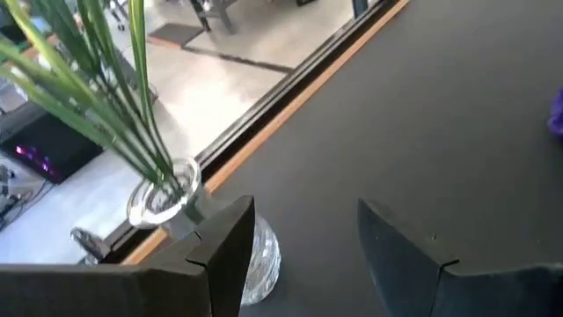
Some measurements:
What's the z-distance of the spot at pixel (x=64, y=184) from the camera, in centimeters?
Depth: 249.2 centimeters.
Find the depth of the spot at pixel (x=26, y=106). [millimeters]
About 2355 millimeters.
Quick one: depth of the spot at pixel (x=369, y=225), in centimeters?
Estimated at 9.2 centimeters.
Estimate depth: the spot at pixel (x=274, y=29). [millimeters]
Its depth is about 3049 millimeters.
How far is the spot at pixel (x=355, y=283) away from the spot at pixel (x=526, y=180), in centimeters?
They're about 16.2 centimeters apart.
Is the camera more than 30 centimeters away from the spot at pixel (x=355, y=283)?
no
